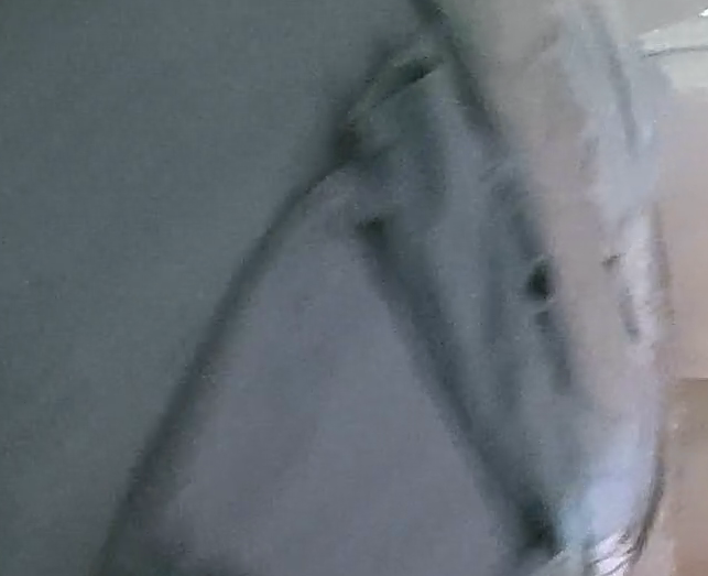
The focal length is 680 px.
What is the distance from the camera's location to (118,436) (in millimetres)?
153

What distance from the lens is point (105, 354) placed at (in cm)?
15.2

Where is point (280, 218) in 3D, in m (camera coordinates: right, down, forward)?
(-0.022, -0.022, 0.211)

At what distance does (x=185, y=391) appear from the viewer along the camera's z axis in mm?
172

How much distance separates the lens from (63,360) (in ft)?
0.466

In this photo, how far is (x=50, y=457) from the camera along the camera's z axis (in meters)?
0.136

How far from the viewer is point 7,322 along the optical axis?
0.132 metres

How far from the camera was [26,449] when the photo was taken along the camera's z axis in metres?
0.131

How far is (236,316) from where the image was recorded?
18.5 cm

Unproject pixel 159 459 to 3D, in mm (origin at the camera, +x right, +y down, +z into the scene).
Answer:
(-49, 43, 163)

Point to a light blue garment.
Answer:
[338,410]
